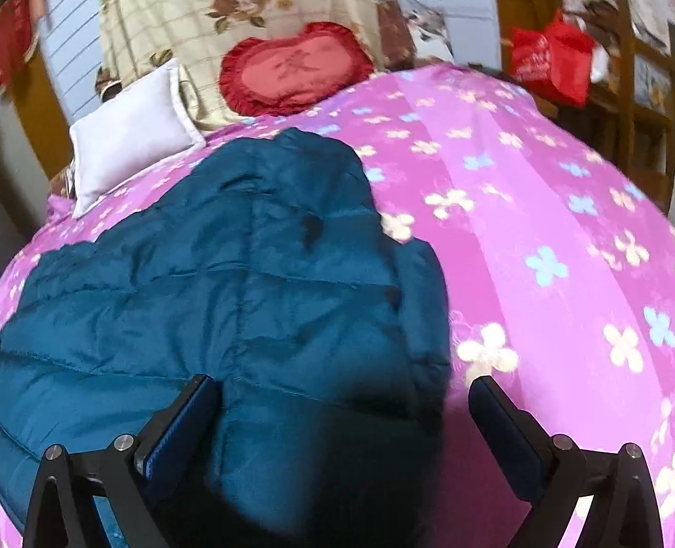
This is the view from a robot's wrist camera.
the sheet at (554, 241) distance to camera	194 mm
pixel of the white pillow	(131, 140)
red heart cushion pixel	(294, 68)
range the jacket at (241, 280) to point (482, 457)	142 mm
